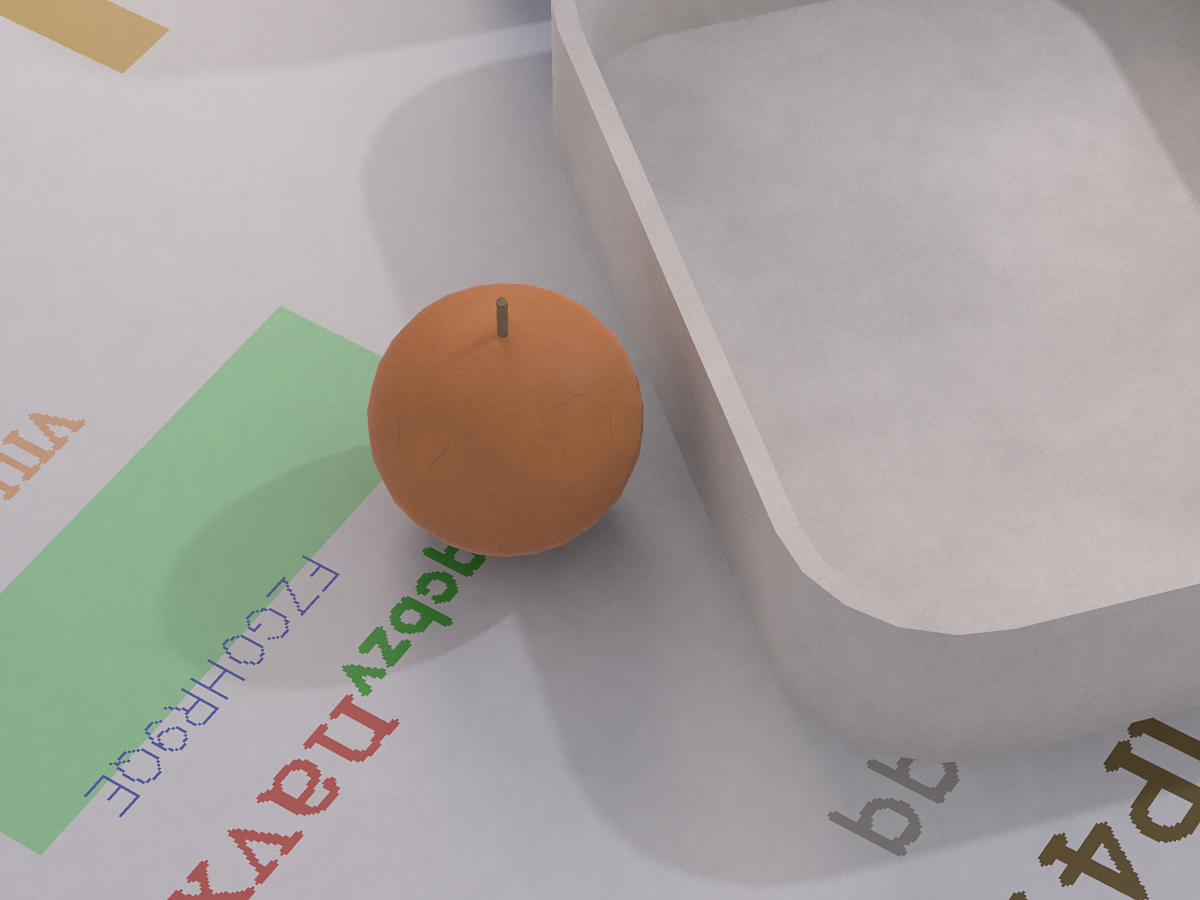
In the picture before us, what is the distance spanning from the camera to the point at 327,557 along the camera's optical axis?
2.710 ft

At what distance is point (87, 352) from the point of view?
34.14 inches

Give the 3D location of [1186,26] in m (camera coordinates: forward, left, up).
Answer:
(0.936, -0.150, 0.108)

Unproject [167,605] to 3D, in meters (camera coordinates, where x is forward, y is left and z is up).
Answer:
(0.817, 0.097, -0.035)

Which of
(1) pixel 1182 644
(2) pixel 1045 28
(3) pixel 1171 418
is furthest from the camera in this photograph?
(2) pixel 1045 28

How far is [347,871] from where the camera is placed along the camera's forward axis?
0.771 m

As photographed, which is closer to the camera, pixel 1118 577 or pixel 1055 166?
pixel 1118 577

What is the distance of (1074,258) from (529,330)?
0.158m

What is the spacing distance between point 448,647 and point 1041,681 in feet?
0.433

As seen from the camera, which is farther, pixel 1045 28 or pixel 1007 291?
pixel 1045 28

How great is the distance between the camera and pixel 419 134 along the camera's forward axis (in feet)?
3.002

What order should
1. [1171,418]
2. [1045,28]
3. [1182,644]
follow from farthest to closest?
[1045,28]
[1171,418]
[1182,644]

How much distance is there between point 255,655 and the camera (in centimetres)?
80.8

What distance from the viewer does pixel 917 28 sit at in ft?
3.070

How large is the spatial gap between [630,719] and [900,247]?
15.4cm

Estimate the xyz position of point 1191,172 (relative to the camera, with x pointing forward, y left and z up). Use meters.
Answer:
(0.902, -0.146, 0.068)

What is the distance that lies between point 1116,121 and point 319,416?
216 mm

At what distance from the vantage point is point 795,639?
785mm

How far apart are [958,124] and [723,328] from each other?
0.092 m

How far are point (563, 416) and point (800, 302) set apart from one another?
105 mm

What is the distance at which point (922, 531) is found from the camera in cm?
82.7

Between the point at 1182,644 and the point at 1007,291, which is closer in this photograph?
the point at 1182,644

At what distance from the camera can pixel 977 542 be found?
0.825m
